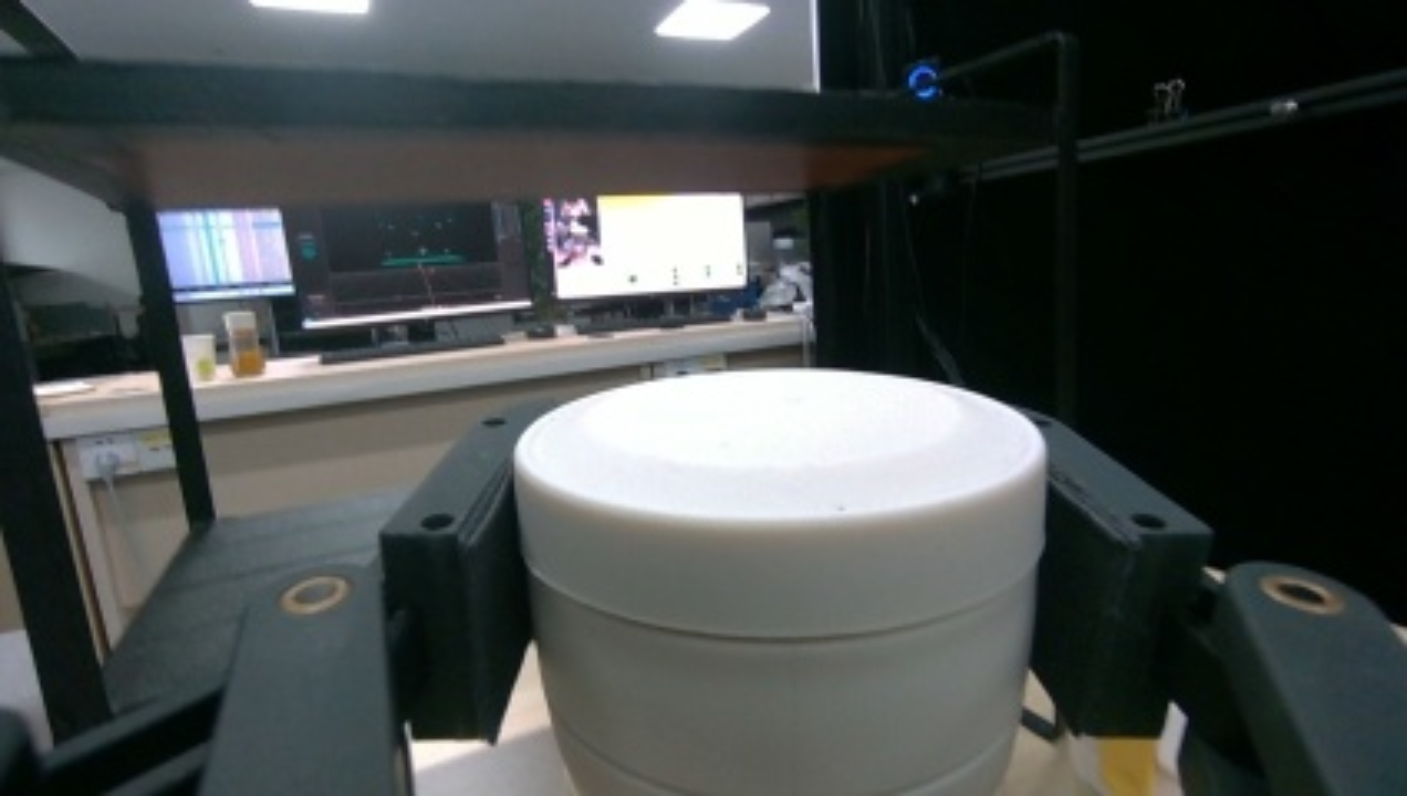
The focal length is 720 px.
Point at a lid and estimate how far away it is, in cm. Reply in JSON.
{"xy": [781, 499], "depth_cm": 6.4}
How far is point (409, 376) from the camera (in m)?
1.315
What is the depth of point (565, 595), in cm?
7.2
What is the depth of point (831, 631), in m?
0.063
